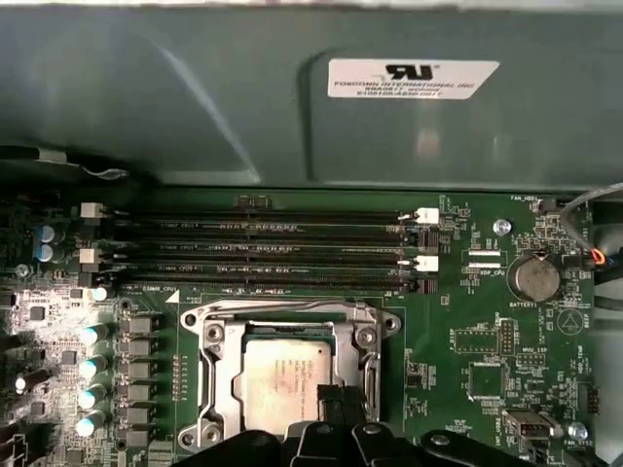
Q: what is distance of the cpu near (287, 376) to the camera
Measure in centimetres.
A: 17.2 cm.
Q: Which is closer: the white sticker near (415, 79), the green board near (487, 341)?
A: The white sticker.
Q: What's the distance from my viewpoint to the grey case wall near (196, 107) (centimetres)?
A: 9.4 cm.
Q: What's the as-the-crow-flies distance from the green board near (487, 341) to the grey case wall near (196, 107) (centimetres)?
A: 16.1 cm.
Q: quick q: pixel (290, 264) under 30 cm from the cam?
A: Yes.
